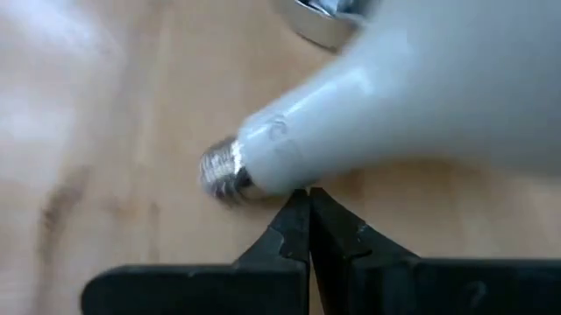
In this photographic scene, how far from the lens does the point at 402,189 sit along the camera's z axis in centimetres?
12.4

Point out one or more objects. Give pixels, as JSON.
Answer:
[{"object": "grey screw threads", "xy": [222, 171]}]

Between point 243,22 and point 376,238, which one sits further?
point 243,22

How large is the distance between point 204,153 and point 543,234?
0.466 feet

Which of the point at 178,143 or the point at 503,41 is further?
the point at 178,143

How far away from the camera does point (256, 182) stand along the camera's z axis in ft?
0.341

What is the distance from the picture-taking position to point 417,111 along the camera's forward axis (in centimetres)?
8.2

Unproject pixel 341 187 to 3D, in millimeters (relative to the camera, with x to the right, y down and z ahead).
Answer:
(26, 14, 125)

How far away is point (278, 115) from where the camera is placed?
98 mm

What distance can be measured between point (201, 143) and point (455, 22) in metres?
0.103

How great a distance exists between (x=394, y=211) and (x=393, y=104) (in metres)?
0.056

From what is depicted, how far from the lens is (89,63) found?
15.2cm

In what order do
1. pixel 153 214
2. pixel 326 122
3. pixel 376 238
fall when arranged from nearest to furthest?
pixel 376 238
pixel 326 122
pixel 153 214

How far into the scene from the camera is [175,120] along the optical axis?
0.135 meters

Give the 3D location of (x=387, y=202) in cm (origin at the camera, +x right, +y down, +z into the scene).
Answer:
(4.6, 2.0, 12.2)

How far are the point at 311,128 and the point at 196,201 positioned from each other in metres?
0.057

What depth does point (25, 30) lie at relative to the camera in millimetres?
165

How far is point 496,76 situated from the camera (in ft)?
0.232
